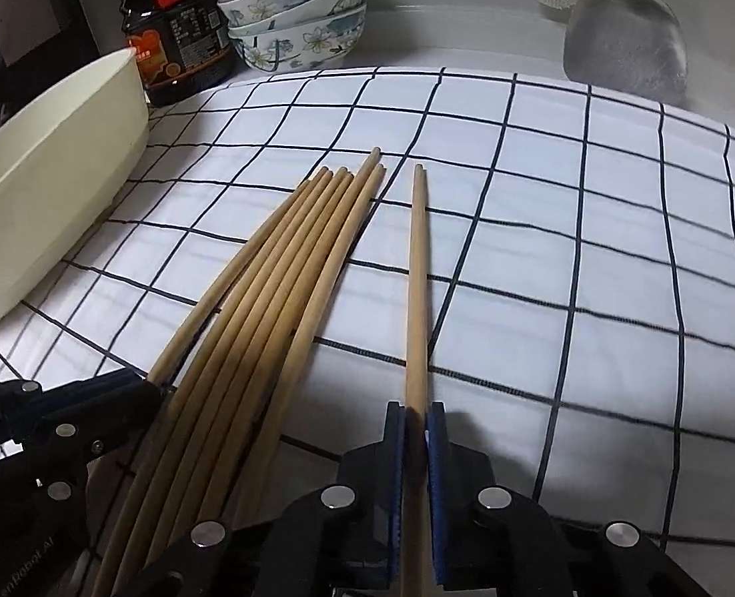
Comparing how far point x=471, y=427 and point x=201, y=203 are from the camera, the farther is point x=201, y=203.
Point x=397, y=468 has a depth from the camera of 8.4 cm.
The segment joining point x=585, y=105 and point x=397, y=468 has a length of 22.6 cm.
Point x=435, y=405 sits 11.3 cm from the camera.
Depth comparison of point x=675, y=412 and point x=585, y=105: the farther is point x=585, y=105.
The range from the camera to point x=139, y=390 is 13.3 cm.
